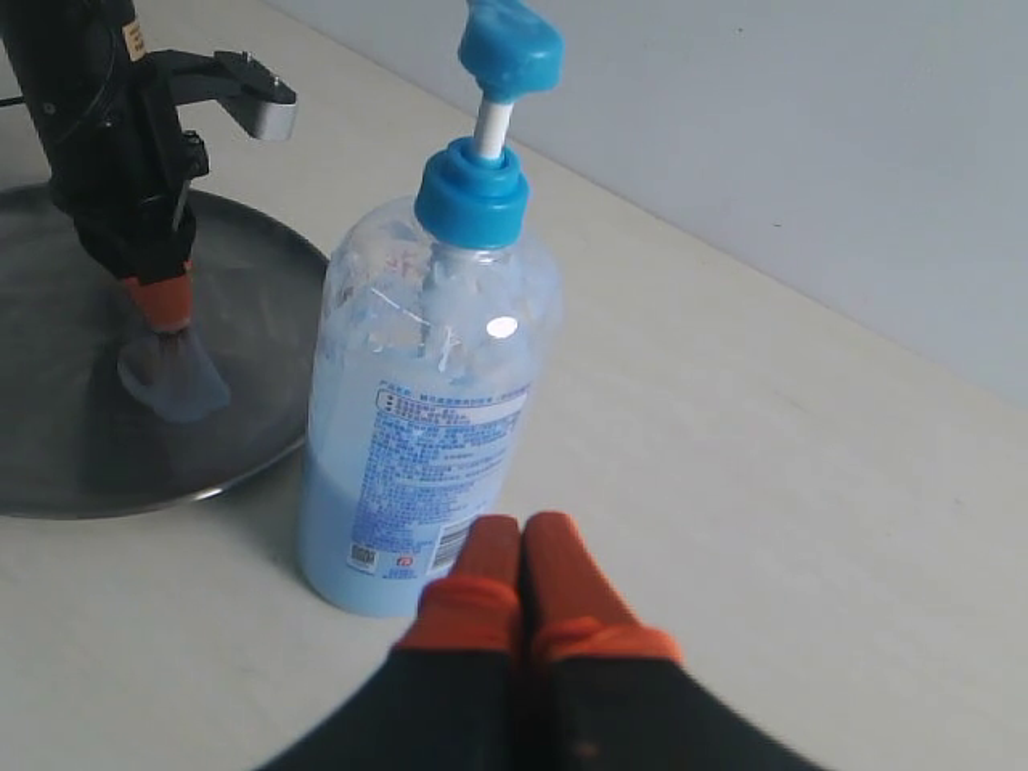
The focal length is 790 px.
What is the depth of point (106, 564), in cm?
35.1
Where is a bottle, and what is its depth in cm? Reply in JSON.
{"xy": [440, 305], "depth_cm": 25.3}
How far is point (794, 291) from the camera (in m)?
0.65
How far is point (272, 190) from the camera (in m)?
0.57
